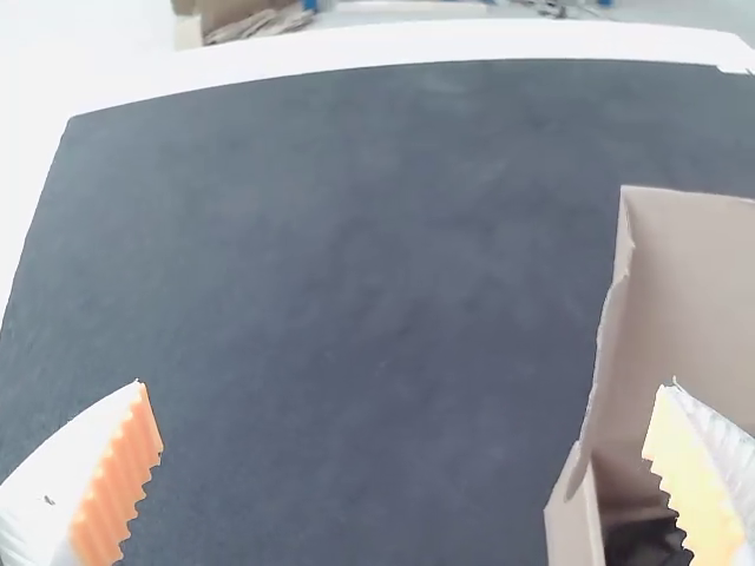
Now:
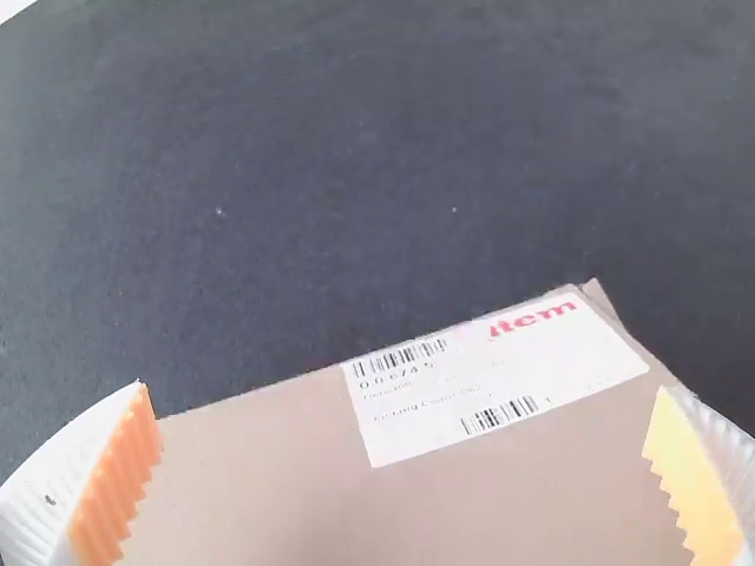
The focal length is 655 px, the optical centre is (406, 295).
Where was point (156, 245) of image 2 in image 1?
[556, 345]
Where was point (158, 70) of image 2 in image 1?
[540, 210]
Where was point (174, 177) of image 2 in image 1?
[566, 301]
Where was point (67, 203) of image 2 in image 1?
[475, 285]
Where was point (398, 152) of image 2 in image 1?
hidden
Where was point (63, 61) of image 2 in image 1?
[442, 158]
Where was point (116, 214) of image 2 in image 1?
[521, 310]
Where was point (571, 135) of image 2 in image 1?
out of view
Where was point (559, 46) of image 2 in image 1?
out of view
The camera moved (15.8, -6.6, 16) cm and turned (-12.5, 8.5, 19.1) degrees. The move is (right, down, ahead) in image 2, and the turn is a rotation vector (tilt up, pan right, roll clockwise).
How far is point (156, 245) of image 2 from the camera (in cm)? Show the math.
Match in image 1: (556, 345)
Lens distortion: too large to triangulate
Depth by eye ≈ 31.0 cm
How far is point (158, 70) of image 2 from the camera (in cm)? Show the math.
Match in image 1: (540, 210)
Lens distortion: too large to triangulate
Depth by eye ≈ 39.5 cm
